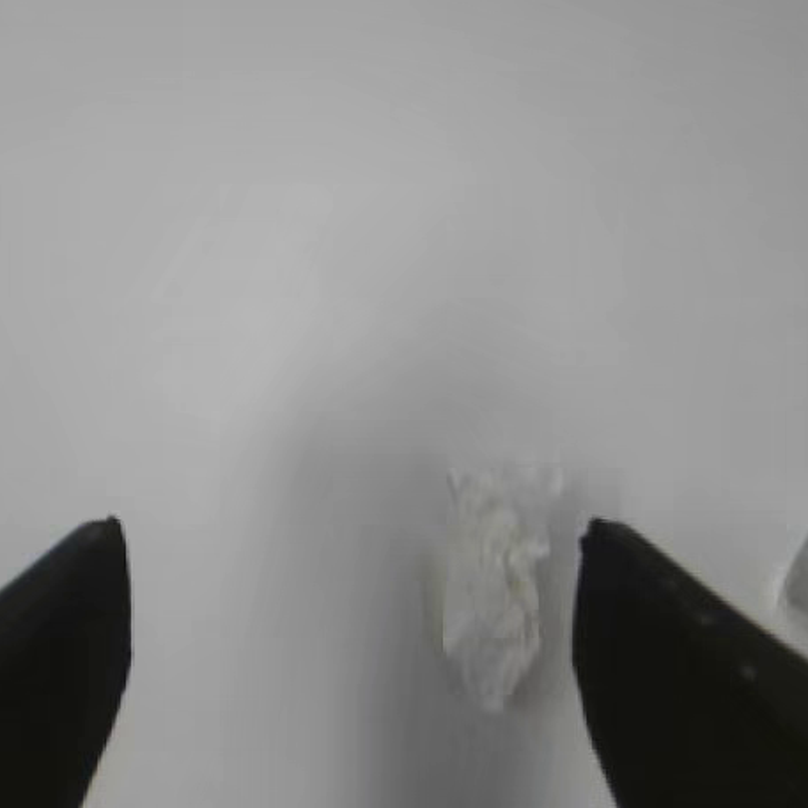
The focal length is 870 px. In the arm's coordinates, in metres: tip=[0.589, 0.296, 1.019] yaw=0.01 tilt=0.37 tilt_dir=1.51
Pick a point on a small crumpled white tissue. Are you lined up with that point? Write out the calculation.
Small crumpled white tissue: at (497, 580)
Where the gripper would land: (328, 438)
Offset right in the image ≈ 0.067 m
Offset up in the image ≈ -0.053 m
Image right, in the arm's axes = (cos(yaw), sin(yaw)) = (cos(0.01), sin(0.01)) = (1.000, 0.010)
Image up, in the arm's axes = (-sin(yaw), cos(yaw)) = (-0.010, 1.000)
Move = offset right × image right + offset up × image up = 0.067 × (1.000, 0.010) + (-0.053) × (-0.010, 1.000) = (0.068, -0.052) m
Target = tip + move = (0.589, 0.296) + (0.068, -0.052) = (0.657, 0.244) m
Distance to move = √(0.068² + (-0.052)²) = 0.086 m
Lined up (within 0.02 m)? 0.086 ≥ 0.02, so no
